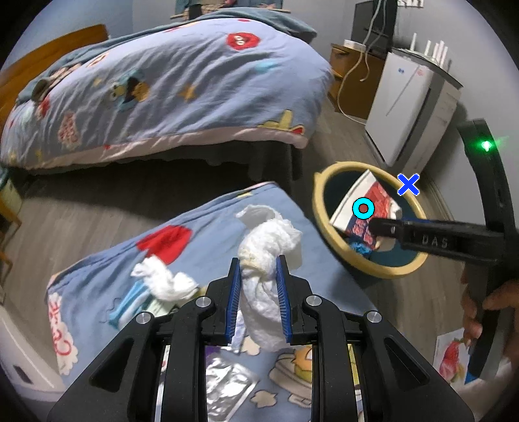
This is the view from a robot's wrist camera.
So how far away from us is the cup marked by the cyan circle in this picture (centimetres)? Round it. In this image, the depth of the cup marked by the cyan circle is roughly 20 cm.
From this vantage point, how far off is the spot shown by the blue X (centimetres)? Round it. The spot shown by the blue X appears at a camera distance of 79 cm.
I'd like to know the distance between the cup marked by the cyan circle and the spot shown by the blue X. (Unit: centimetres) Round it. As the crow flies, the cup marked by the cyan circle to the spot shown by the blue X is 88 cm.
